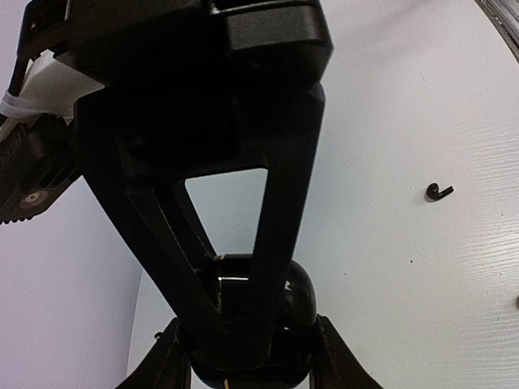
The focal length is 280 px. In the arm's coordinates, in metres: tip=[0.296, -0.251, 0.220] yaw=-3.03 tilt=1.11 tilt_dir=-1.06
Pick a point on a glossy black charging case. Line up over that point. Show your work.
Glossy black charging case: at (302, 293)
Going straight down, the gripper lands at: (251, 332)
Offset right in the picture ≈ 0.022 m
Offset up in the picture ≈ 0.013 m
Picture right, in the arm's axes = (cos(yaw), sin(yaw)) = (cos(-3.03), sin(-3.03)) = (-0.994, -0.111)
Picture up, in the arm's axes = (-sin(yaw), cos(yaw)) = (0.111, -0.994)
Move = offset right × picture right + offset up × picture up = 0.022 × (-0.994, -0.111) + 0.013 × (0.111, -0.994) = (-0.020, -0.015) m
Goal = tip + move = (0.296, -0.251) + (-0.020, -0.015) = (0.276, -0.266) m
Distance to move = √((-0.020)² + (-0.015)²) = 0.025 m
Lined up to begin with (within 0.02 m)? 0.025 ≥ 0.02, so no
